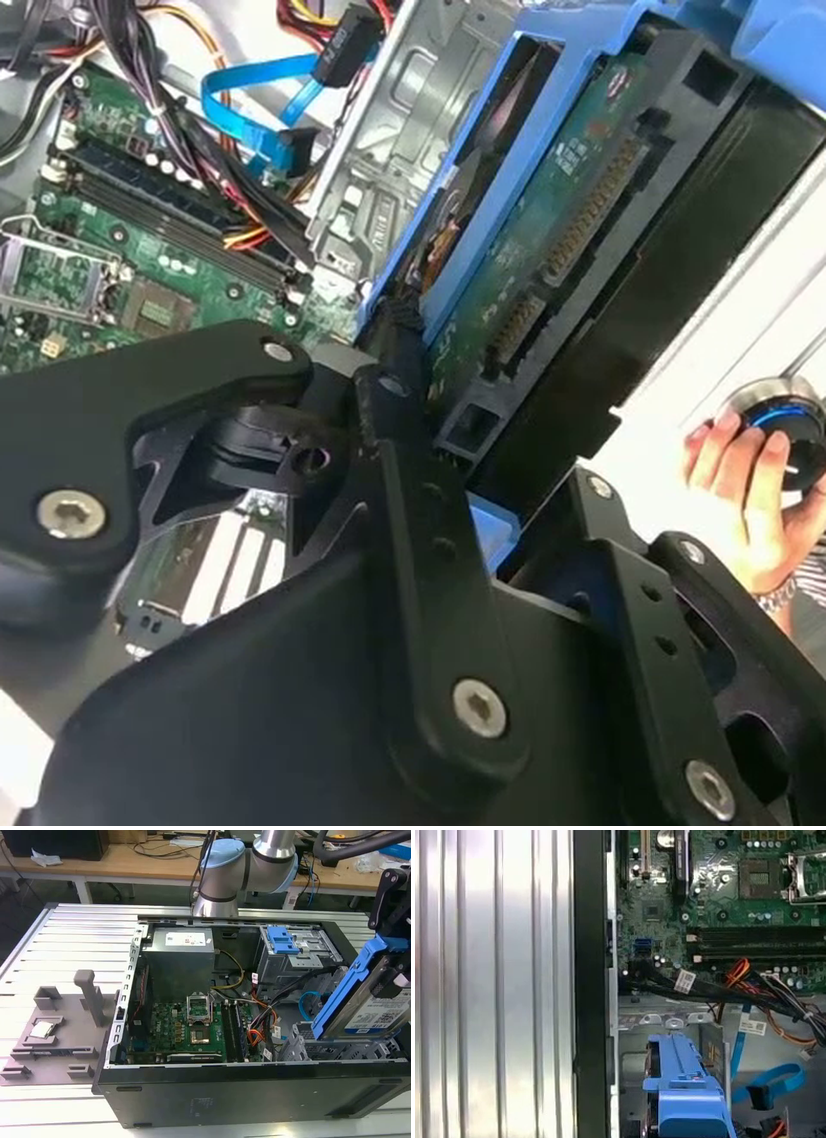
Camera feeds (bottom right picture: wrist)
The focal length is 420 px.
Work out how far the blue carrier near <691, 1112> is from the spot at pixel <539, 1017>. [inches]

14.0 inches

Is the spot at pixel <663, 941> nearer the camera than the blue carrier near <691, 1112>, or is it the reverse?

the blue carrier near <691, 1112>

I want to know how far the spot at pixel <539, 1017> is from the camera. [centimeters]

44.9 centimeters

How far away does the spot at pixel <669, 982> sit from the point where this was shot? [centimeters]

35.8 centimeters

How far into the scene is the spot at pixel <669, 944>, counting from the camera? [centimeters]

42.1 centimeters

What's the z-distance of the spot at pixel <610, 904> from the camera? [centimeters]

27.4 centimeters

